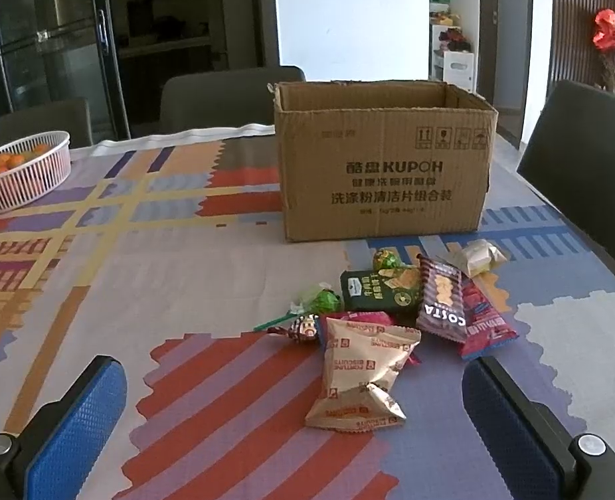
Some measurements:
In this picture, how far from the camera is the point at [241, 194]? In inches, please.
Around 22.6 in
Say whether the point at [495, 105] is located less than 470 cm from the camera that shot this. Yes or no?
Yes
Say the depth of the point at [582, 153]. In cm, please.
Around 76.5 cm
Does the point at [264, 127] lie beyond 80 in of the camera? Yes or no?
No
